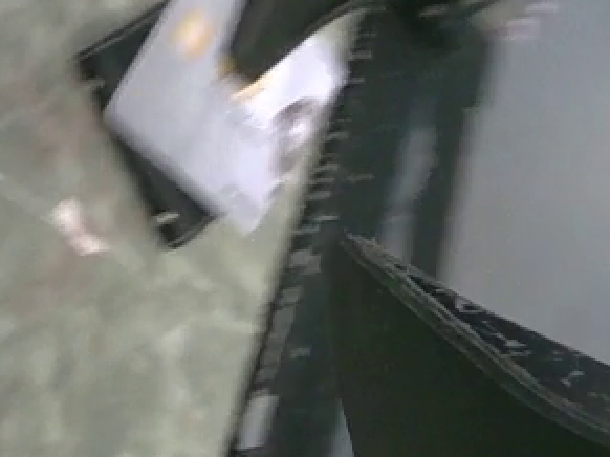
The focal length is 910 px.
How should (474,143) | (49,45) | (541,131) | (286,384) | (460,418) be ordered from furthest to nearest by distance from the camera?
1. (541,131)
2. (474,143)
3. (286,384)
4. (49,45)
5. (460,418)

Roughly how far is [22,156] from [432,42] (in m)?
0.333

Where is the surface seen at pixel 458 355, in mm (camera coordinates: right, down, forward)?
(15, 13, 102)

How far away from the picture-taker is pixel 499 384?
93mm

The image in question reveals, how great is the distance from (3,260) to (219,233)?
0.129 meters

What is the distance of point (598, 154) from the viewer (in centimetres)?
78.4

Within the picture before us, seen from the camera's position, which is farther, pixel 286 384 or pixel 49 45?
pixel 286 384

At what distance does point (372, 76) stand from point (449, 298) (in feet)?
1.565

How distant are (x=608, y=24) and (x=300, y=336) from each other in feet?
1.568

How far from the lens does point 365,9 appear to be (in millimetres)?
590

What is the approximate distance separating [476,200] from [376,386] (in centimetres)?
53.0

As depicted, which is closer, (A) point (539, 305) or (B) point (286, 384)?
(B) point (286, 384)

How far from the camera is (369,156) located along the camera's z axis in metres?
0.572

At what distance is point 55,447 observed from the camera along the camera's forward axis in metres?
0.389

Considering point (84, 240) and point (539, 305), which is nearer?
point (84, 240)

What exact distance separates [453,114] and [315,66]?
39.5 cm

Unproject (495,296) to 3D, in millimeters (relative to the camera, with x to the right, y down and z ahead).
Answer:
(120, 43, 646)

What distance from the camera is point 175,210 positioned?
17.25 inches

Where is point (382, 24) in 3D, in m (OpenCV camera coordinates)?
(0.048, -0.132, 0.598)

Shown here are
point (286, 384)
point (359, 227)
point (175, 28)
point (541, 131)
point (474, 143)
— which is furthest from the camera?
point (541, 131)

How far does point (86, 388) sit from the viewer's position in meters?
0.404

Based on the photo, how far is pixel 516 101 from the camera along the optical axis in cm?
70.5

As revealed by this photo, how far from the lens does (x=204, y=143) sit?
21.6 centimetres
